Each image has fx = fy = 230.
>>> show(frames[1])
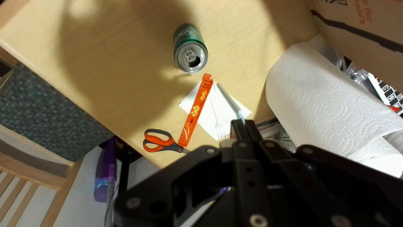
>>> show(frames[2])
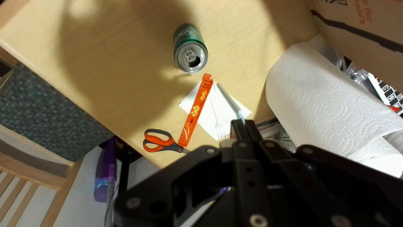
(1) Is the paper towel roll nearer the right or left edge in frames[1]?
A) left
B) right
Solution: B
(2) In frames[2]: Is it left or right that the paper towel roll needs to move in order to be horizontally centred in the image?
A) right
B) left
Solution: B
